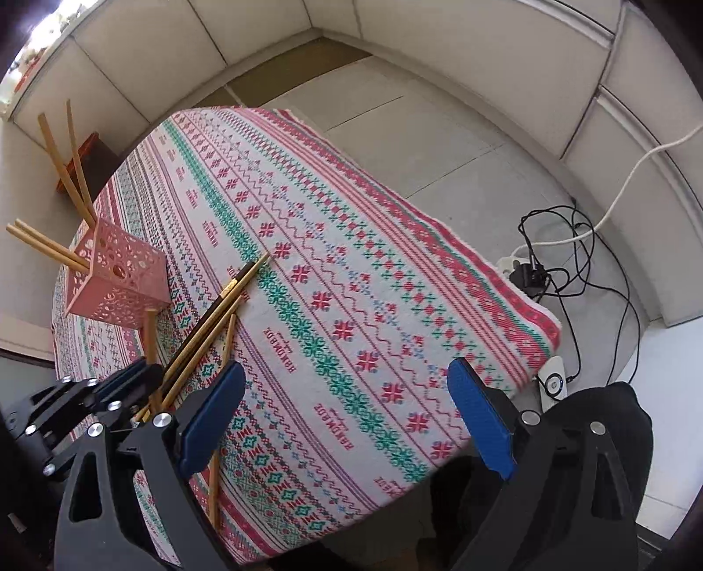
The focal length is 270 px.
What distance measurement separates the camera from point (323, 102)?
2.145 feet

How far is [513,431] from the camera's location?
6.2 cm

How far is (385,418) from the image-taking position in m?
0.173

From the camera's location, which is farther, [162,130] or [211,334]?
[162,130]

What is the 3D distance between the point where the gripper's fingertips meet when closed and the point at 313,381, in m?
0.072

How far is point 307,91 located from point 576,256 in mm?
871

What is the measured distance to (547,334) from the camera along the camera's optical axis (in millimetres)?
166

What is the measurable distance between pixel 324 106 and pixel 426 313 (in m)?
0.724

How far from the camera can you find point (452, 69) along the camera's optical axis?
0.462 m

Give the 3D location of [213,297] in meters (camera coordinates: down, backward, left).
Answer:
(0.007, -0.228, 0.122)

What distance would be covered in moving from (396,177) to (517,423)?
0.547 meters

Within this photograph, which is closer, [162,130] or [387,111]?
[162,130]

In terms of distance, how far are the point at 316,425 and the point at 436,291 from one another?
131 mm

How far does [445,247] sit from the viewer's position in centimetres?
20.8

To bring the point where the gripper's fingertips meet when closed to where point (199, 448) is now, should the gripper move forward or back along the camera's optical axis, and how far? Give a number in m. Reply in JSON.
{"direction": "back", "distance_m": 0.065}

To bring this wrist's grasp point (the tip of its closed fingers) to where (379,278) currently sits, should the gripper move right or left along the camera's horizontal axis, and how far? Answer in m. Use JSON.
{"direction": "right", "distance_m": 0.023}

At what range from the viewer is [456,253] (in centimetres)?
20.7

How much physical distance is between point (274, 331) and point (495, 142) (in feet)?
2.129

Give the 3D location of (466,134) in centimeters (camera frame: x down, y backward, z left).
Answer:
(-37.8, -53.2, -29.1)

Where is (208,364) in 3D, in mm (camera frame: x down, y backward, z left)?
(65, -209, 122)

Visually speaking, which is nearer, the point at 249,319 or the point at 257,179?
the point at 249,319

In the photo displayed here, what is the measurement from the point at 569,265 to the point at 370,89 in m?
0.700

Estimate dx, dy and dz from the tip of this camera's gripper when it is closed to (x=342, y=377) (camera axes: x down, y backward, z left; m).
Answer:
(0.025, -0.057, 0.005)

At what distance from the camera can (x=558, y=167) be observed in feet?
1.332

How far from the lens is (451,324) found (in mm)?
179

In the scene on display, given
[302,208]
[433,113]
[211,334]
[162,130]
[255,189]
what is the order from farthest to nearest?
[433,113] → [162,130] → [255,189] → [302,208] → [211,334]

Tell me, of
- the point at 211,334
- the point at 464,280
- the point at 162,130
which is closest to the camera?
the point at 464,280
